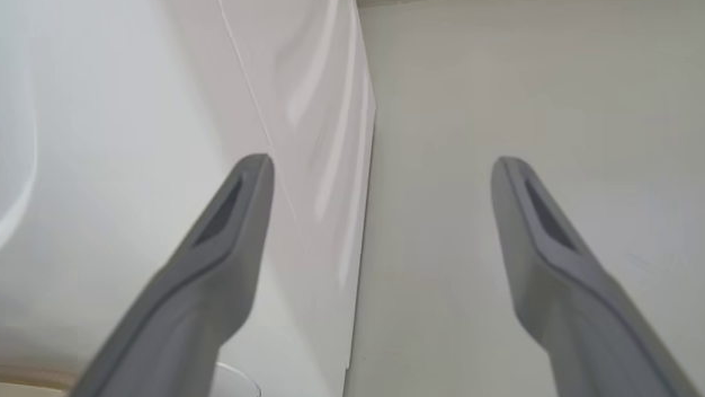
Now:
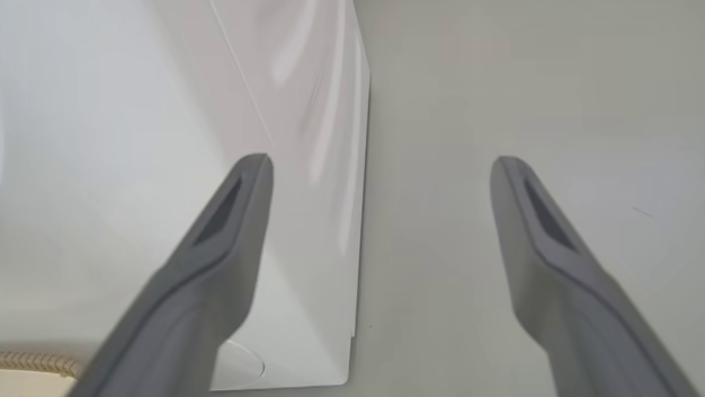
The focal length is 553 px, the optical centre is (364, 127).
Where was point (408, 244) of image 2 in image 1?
[406, 278]
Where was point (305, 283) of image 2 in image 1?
[307, 314]
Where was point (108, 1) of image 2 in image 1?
[147, 51]
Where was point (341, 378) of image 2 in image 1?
out of view
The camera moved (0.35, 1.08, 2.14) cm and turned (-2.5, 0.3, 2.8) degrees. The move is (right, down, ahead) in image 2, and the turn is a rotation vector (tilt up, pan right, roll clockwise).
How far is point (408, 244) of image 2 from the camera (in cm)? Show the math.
Match in image 1: (406, 278)
Lens distortion: small
Corrected for the turn = (406, 278) rotated by (2.5, -0.3, -2.8) degrees = (409, 250)
Disparity in y = 250 - 244 = 6 px, too small to triangulate
Estimated depth ≈ 58.0 cm
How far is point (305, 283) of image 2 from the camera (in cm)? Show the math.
Match in image 1: (307, 314)
Lens distortion: small
Corrected for the turn = (307, 314) rotated by (2.5, -0.3, -2.8) degrees = (313, 290)
Disparity in x = 313 - 305 = 8 px, too small to triangulate
Estimated depth ≈ 37.9 cm
